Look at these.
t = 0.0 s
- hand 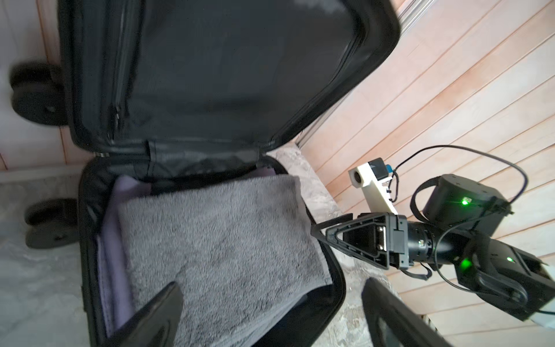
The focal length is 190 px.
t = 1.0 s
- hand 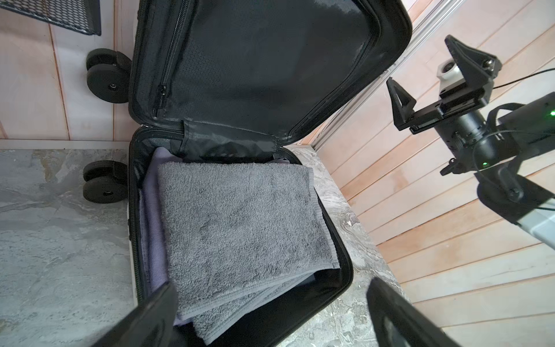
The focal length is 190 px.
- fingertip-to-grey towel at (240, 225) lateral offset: left 2 inches
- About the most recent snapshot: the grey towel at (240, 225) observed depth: 12 inches
